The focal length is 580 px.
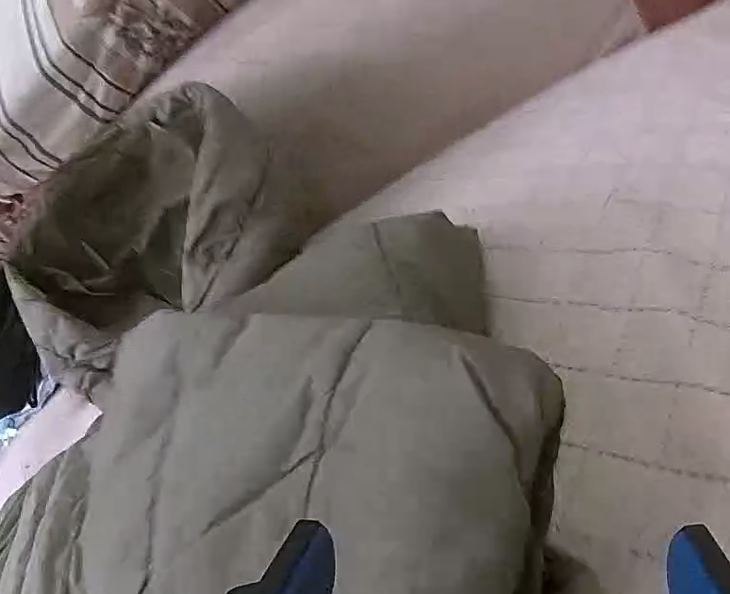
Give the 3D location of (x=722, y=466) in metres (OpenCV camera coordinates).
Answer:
(0.132, 0.062, 0.180)

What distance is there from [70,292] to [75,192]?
0.296 feet

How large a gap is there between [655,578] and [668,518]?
2.4 centimetres

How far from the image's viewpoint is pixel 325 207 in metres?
0.55

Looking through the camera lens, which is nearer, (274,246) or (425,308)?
(425,308)

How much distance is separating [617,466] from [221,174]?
0.34m

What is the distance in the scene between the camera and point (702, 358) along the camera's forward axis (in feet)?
0.71

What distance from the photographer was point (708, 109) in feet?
1.07

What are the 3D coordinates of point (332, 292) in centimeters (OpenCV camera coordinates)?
(-1.6, -0.2, 28.1)

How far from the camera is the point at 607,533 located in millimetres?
193

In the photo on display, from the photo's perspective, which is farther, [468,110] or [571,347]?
[468,110]

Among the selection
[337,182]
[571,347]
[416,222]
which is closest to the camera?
[571,347]

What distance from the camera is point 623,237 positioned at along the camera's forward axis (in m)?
0.29

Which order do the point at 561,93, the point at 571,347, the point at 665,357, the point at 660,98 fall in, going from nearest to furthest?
the point at 665,357 → the point at 571,347 → the point at 660,98 → the point at 561,93

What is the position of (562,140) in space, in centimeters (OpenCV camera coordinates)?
(14.0, -11.9, 40.0)

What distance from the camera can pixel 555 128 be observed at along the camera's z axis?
418 mm

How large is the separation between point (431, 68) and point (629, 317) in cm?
32.7

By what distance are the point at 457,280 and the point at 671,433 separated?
0.14m

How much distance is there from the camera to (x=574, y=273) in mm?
297

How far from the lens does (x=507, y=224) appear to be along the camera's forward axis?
1.198 feet

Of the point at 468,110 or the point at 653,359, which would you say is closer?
the point at 653,359

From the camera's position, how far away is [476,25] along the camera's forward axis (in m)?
0.47

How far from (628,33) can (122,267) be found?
510mm
